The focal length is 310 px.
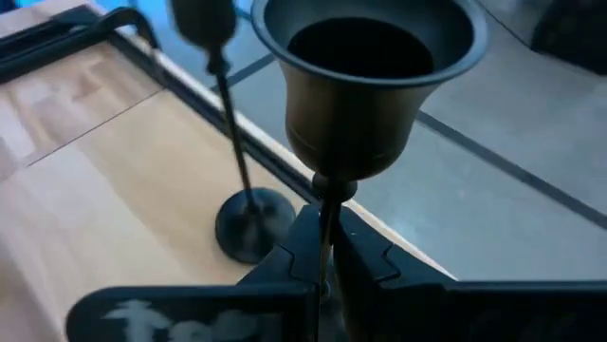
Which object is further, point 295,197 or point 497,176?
point 497,176

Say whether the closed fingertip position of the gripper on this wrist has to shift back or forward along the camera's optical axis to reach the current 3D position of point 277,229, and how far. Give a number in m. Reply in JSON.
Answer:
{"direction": "forward", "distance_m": 0.141}

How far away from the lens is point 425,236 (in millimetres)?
1211

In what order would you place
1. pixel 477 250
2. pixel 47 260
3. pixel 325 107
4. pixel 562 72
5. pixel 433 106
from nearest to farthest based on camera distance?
pixel 325 107 < pixel 47 260 < pixel 477 250 < pixel 433 106 < pixel 562 72

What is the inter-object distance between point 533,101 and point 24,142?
2.08m

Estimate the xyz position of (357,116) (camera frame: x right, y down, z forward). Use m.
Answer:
(0.012, -0.012, 0.068)

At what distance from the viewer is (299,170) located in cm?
32.8

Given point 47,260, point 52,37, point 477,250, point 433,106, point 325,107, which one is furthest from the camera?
point 433,106

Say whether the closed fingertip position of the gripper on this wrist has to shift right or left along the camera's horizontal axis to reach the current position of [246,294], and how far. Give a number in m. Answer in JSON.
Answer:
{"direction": "left", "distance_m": 0.017}

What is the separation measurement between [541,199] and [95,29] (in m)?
1.63

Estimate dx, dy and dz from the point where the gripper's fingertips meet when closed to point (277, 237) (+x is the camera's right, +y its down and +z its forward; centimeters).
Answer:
(-3.1, 3.5, 14.0)

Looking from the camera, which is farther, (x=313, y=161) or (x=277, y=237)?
(x=277, y=237)

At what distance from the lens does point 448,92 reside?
1.69m

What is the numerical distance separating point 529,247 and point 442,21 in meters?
1.44

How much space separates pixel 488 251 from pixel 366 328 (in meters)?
1.35

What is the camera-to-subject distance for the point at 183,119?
0.34 metres

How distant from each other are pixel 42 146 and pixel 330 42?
0.42m

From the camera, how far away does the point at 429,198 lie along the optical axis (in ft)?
4.29

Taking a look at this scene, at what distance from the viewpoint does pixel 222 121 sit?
0.36 metres

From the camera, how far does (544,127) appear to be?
5.092ft

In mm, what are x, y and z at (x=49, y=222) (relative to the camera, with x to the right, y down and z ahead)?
(-217, 45, 263)

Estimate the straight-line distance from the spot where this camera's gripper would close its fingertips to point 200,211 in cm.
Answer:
19.3

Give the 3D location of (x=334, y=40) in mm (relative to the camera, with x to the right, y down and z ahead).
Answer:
(10, -39, 93)

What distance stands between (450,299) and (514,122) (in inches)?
74.50

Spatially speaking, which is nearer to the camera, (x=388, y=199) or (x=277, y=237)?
(x=277, y=237)

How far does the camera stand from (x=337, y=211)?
0.321 feet

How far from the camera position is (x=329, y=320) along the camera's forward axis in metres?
0.22
